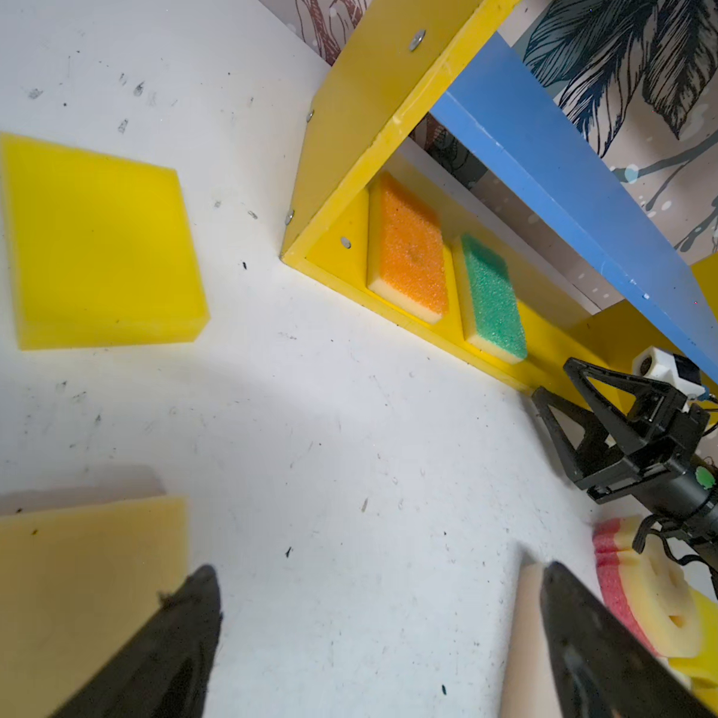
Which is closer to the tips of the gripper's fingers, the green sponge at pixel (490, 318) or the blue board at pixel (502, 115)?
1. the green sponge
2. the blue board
2.
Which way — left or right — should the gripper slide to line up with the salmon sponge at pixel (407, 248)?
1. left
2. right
2.
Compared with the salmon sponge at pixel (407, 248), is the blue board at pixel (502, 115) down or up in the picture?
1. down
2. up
2.
